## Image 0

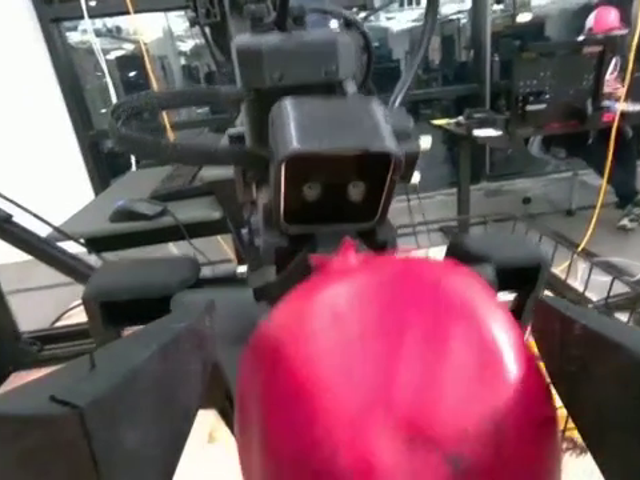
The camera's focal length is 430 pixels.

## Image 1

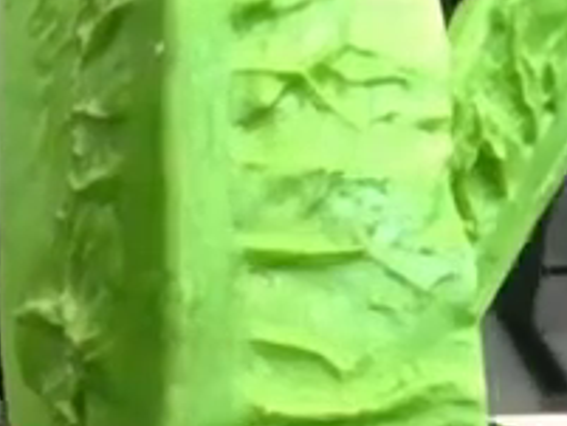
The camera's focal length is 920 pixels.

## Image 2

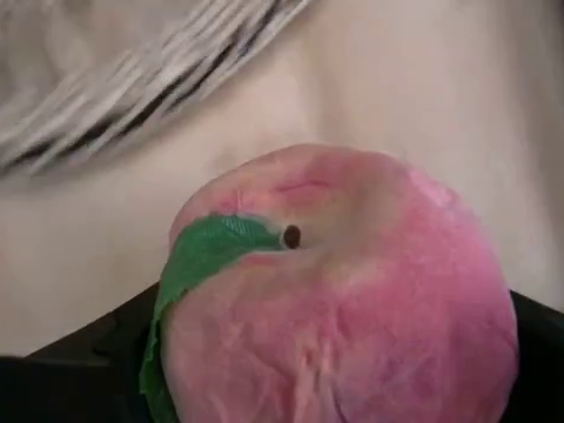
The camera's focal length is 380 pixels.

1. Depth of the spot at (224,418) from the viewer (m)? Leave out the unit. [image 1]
0.07
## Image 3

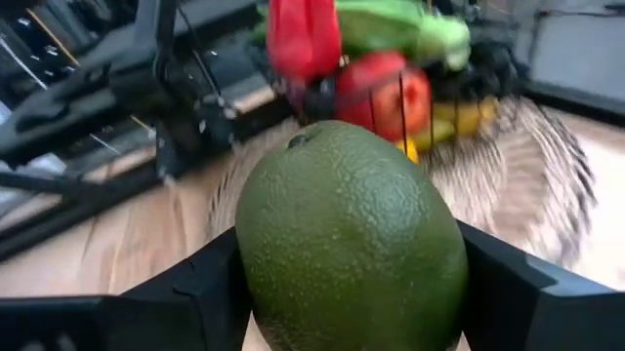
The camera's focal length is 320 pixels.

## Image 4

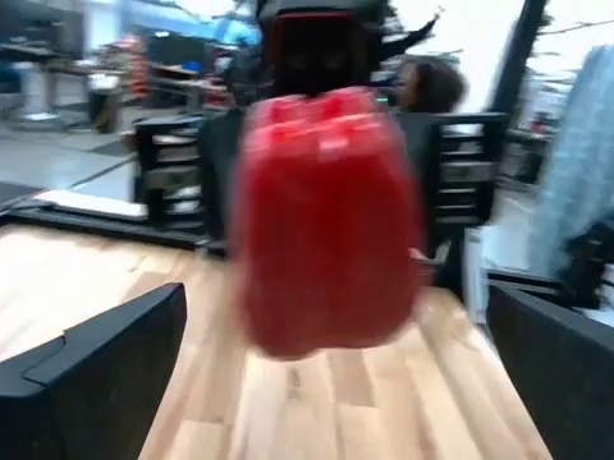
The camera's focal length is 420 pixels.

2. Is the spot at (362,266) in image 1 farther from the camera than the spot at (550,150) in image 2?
No
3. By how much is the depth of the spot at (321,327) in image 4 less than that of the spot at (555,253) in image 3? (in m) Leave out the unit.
0.09
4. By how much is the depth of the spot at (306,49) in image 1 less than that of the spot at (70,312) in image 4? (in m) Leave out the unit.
0.38
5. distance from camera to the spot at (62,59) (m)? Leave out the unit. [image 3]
2.73
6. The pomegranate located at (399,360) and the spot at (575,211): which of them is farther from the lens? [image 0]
spot at (575,211)
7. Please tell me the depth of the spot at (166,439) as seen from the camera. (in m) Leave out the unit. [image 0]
0.08
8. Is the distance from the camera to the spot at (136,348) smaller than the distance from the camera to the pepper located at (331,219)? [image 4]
Yes
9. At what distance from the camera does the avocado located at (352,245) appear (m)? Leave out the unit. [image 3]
0.07
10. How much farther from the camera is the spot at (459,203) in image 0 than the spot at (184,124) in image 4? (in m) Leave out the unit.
2.36
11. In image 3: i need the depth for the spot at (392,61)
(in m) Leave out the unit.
0.24
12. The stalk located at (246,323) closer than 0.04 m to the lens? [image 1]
No
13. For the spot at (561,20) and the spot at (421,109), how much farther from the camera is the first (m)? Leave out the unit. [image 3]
2.07
